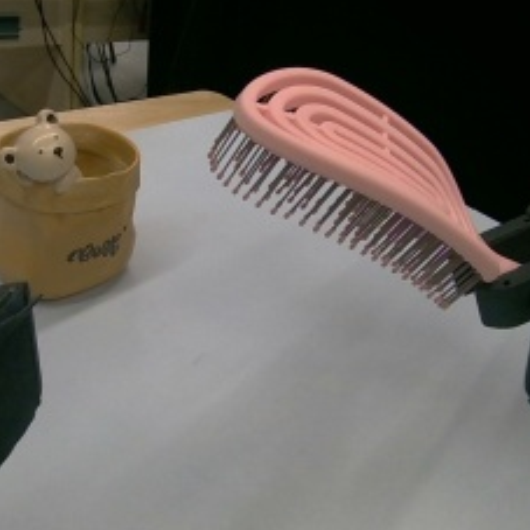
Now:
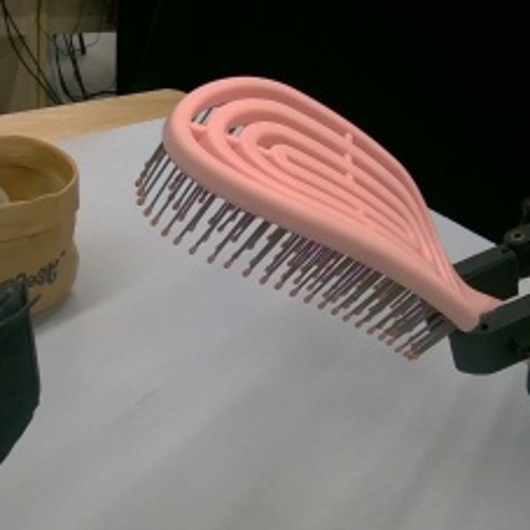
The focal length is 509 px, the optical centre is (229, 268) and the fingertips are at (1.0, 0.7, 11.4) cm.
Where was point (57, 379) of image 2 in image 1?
[112, 345]
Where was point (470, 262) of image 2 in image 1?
[495, 231]
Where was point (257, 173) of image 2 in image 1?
[314, 142]
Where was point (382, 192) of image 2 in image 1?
[414, 165]
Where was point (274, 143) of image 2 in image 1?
[323, 120]
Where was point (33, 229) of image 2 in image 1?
[102, 204]
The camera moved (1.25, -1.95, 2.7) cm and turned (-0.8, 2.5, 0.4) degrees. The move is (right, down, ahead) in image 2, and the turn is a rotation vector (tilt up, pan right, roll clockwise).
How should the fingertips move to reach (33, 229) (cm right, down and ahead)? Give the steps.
In image 1: (102, 204)
Lens distortion: small
Corrected for the turn = (102, 204) rotated by (0.8, -2.5, -0.4) degrees = (77, 197)
Shift in x = 77 - 33 = 44 px
Pixels from centre = 77 - 229 = -152 px
Depth = (focal length × move right - pixels from centre × move ahead) / shift = (509 × 1.25 - (-152) × 2.7) / 44 = (636.25 - (-410.4)) / 44 = 1046.65 / 44 = 23.8 cm
Right of the camera = (x - centre x) × depth / focal length = (33 - 229) × 23.8 / 509 = -9.2 cm
Down from the camera = (y - centre y) × depth / focal length = (229 - 268) × 23.8 / 509 = -1.8 cm
From the fingertips = (right, down, depth) - fingertips = (-9.2, -1.8, 23.8) - (1.0, 0.7, 11.4) = (-10.2, -2.5, 12.4) cm
Between the fingers? no
